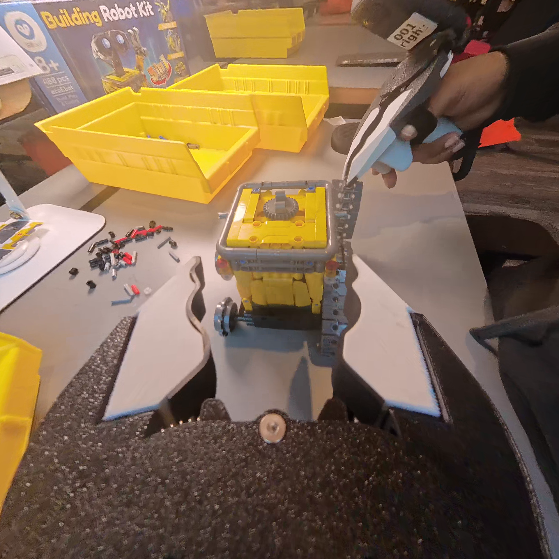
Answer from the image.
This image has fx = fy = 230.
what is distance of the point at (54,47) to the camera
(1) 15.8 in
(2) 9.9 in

1

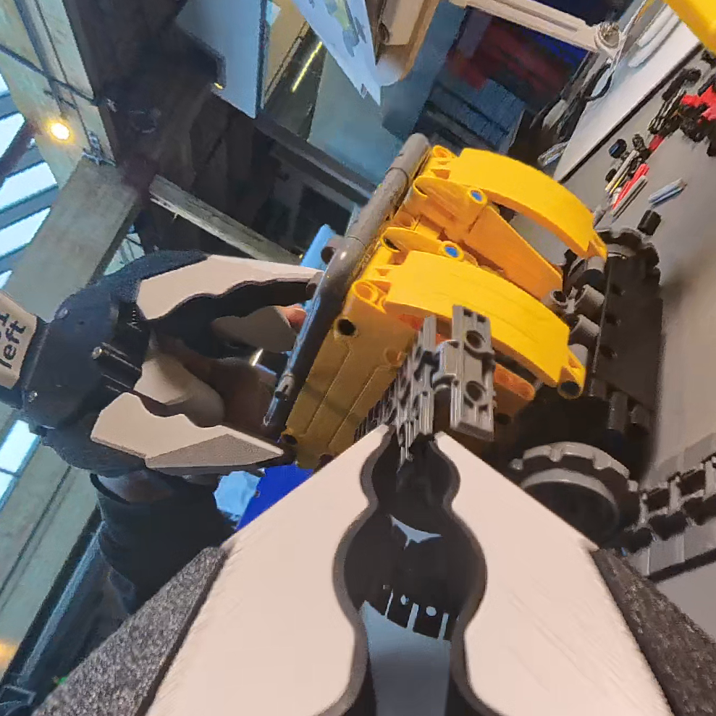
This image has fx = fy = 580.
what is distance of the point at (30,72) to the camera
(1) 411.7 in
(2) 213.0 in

2

